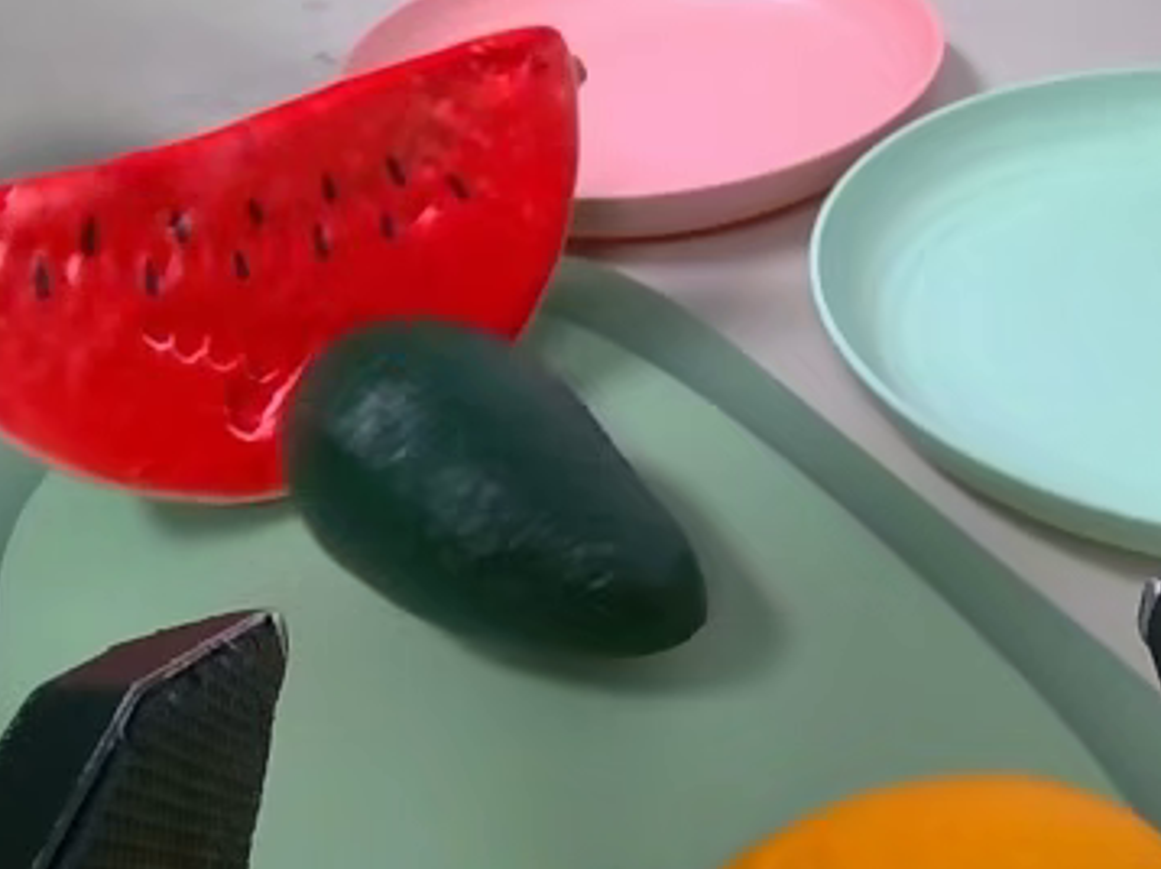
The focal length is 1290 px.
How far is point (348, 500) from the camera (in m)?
0.235
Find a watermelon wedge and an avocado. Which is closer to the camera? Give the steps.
Watermelon wedge: at (128, 316), depth ≈ 27.0 cm
Avocado: at (452, 471), depth ≈ 23.2 cm
Depths: 23.2 < 27.0
Closer to the camera: avocado
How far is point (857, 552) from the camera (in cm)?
26.5
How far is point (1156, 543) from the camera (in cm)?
25.3
